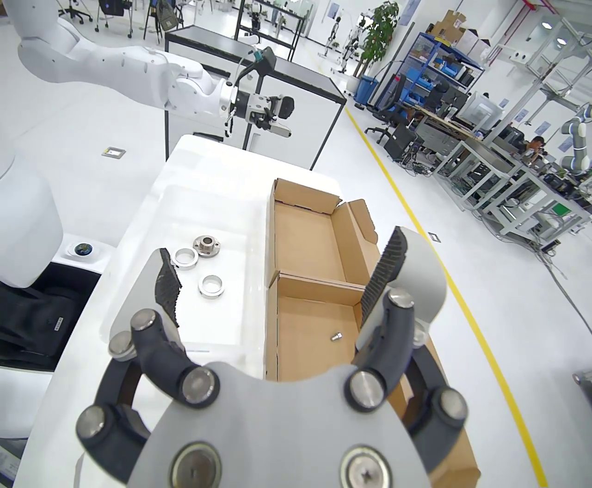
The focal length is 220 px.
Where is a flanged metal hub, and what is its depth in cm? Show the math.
Position in the image: (206, 244)
Endpoints: (206, 235), (206, 258)
Apparent size = 258 − 235 = 23 px
Physical size ≈ 4.9 cm
Depth = focal length × physical size / apparent size = 220 × 4.9 / 23 = 46.9 cm
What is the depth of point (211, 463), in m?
0.044
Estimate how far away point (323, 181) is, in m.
0.848
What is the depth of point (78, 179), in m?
1.409
